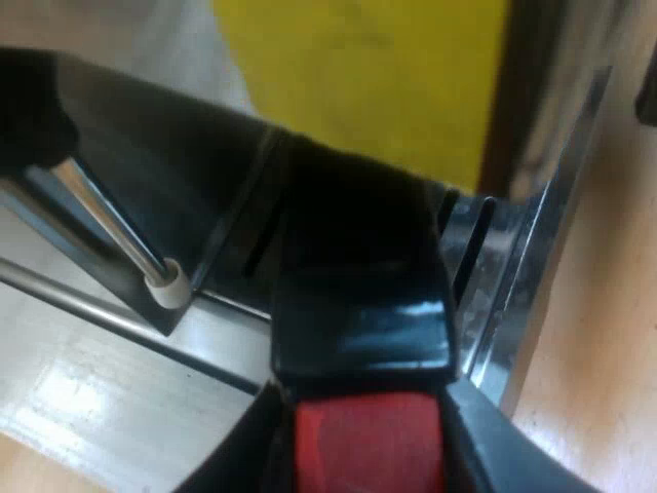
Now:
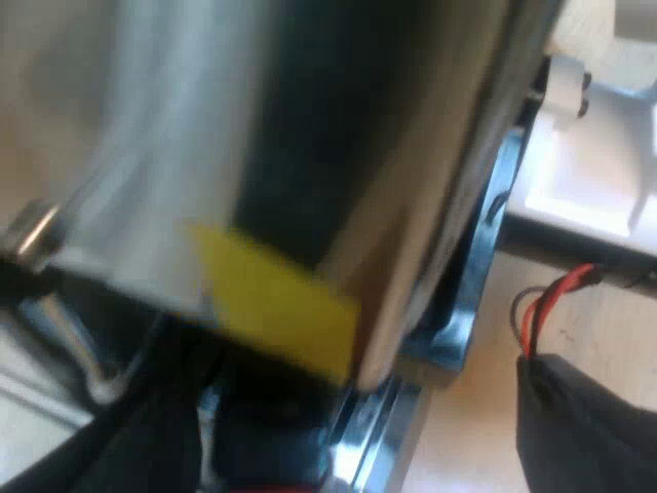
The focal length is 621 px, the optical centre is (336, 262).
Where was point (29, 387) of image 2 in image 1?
[87, 322]
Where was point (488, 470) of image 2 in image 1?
[620, 391]
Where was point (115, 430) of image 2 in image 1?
on the gripper
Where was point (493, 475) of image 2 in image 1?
[626, 395]
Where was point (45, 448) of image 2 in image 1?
[109, 386]
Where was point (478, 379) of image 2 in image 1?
[602, 285]
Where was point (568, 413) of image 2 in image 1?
on the gripper
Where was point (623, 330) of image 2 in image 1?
out of view
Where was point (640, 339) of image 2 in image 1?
out of view
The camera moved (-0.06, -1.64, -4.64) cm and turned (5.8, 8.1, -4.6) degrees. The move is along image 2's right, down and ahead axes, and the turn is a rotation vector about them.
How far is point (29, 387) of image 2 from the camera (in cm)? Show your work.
In image 1: (87, 322)
Lens distortion: small
With the camera's turn undone = (87, 322) rotated by (-5.8, -8.1, 4.6) degrees = (-33, 367)
Disparity in x = -33 - 29 = -62 px
Pixels from centre = -33 - 336 = -369 px
Depth = (focal length × move right - pixels from centre × move ahead) / disparity = (621 × (-0.06) - (-369) × (-4.64)) / (-62) = (-37.26 - 1712.16) / (-62) = -1749.42 / (-62) = 28.2 cm
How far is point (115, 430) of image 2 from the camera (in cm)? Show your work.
In image 1: it moves with the camera, so can't triangulate
Depth by eye ≈ 9.1 cm
